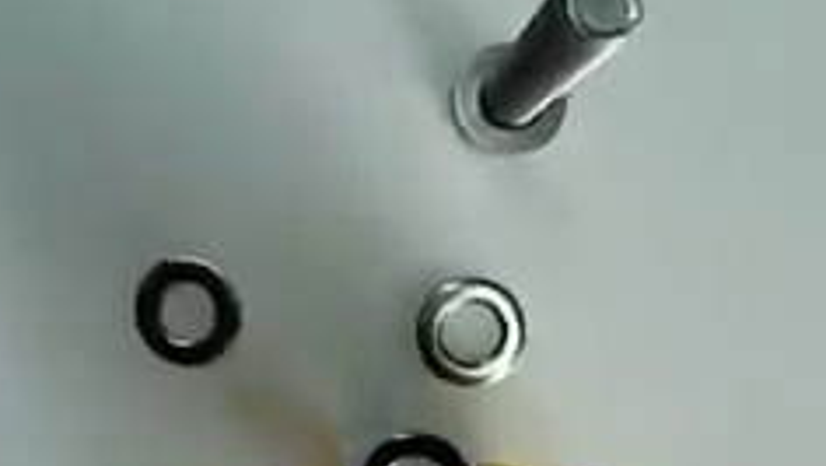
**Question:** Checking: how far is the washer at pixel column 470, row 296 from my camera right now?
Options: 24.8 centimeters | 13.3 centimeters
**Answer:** 13.3 centimeters

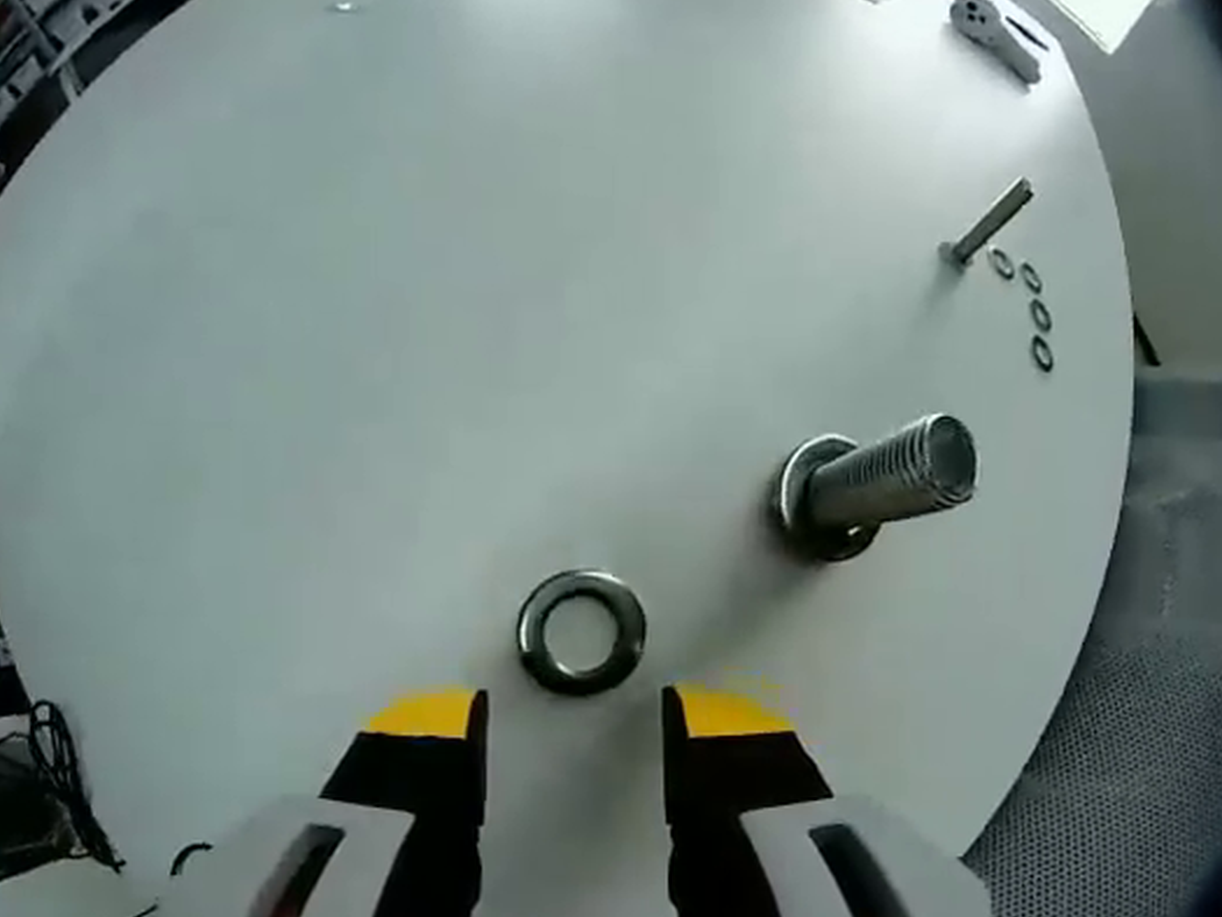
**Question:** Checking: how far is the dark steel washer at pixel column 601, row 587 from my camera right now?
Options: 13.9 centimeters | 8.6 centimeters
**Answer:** 13.9 centimeters

